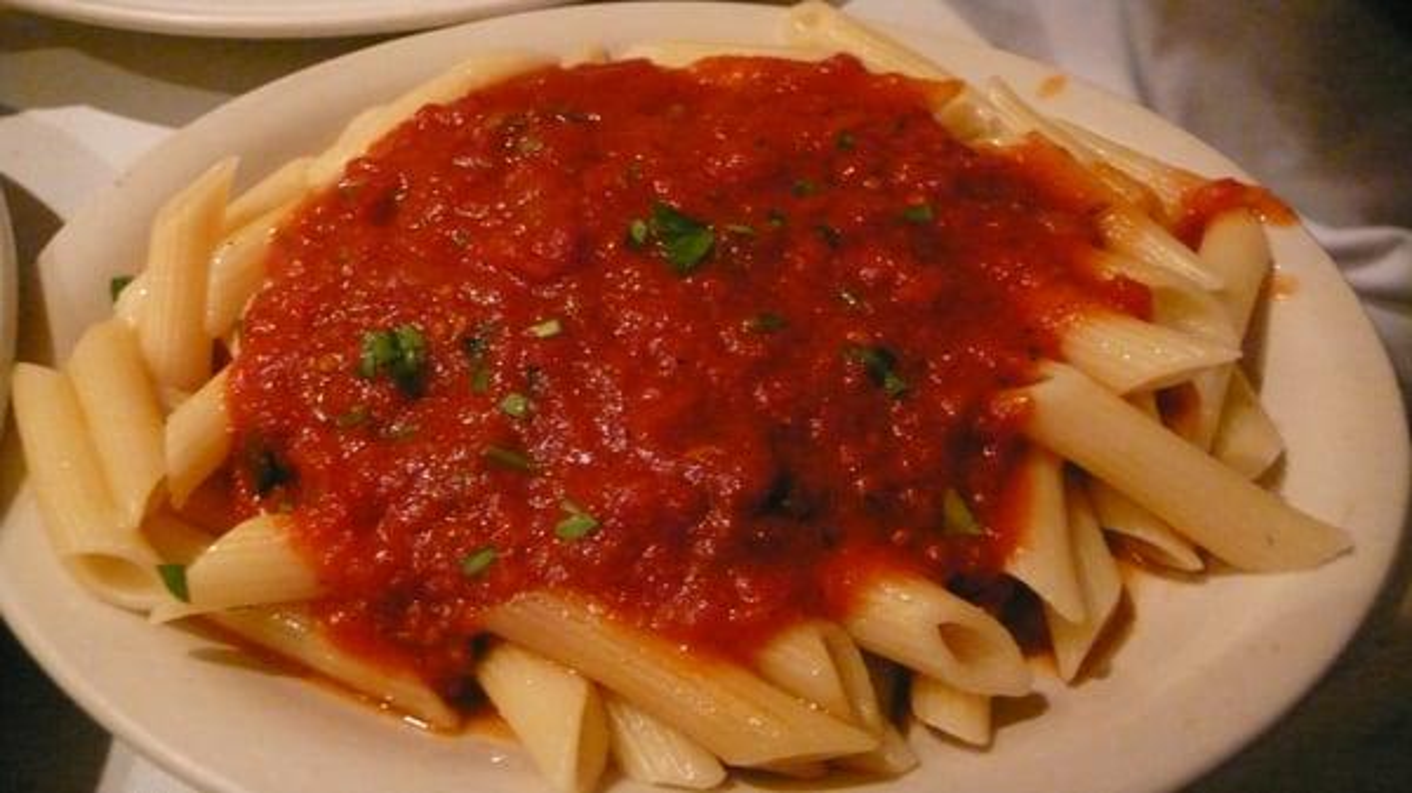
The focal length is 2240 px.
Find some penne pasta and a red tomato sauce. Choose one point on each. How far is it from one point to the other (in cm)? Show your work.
Penne pasta: pixel (678, 683), depth ≈ 30.3 cm
Red tomato sauce: pixel (653, 354), depth ≈ 32.2 cm
Gap across the image ≈ 4.5 cm
Depth gap = 32.2 − 30.3 = 1.9 cm
Straight-line distance = √(gap across the image² + depth gap²) = √(4.5² + 1.9²) = 4.9 cm
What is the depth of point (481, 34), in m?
0.411
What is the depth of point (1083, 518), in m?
0.333
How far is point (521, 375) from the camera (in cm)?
32.2
